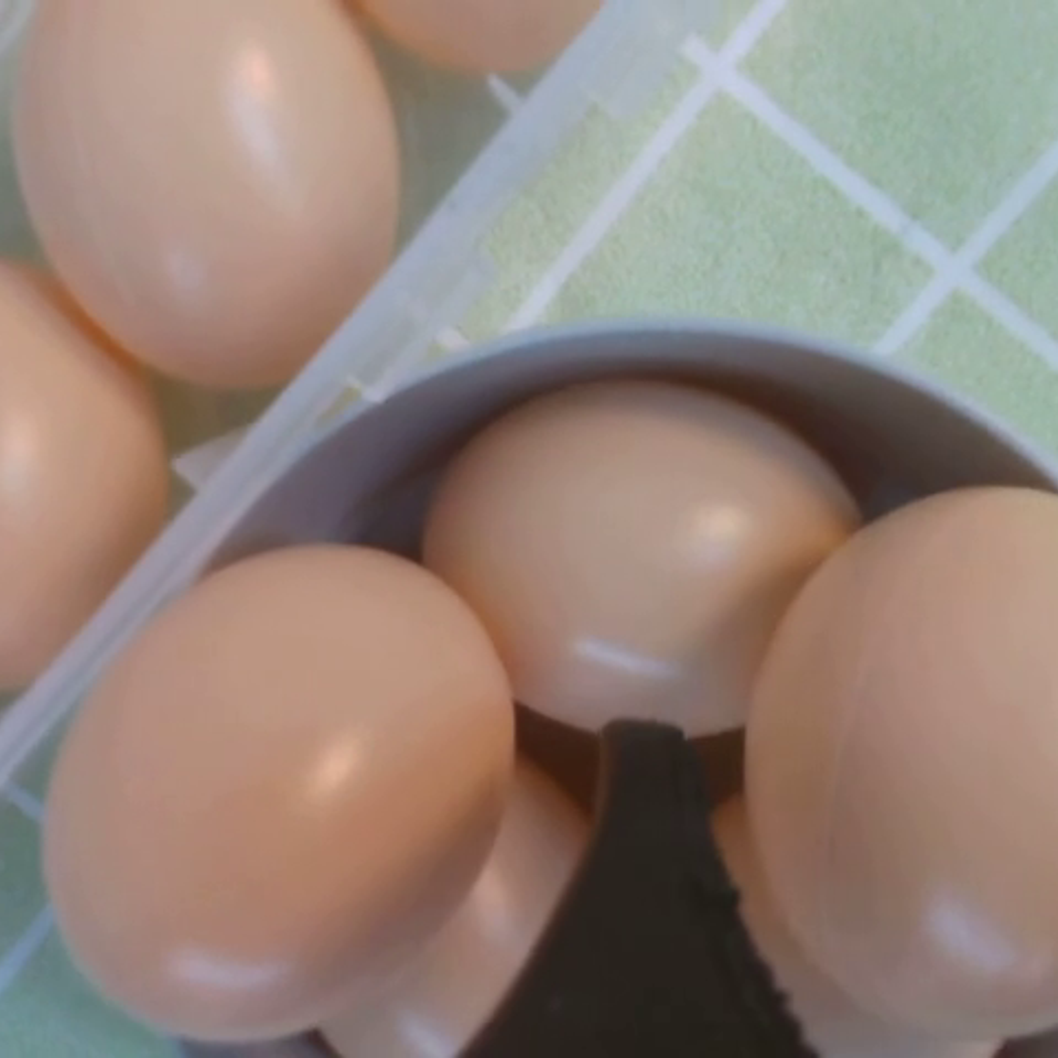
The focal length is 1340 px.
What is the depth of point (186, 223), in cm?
14.8
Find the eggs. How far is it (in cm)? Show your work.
Location: (627, 583)
Opposite edges: (531, 707), (710, 396)
Apparent size = √((710 - 531)² + (707 - 396)²) = 359 px
True size ≈ 4.3 cm
Depth = focal length · true size / apparent size = 1340 · 4.3 / 359 = 16.1 cm
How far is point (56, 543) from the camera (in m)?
0.159
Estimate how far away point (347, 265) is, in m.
0.156
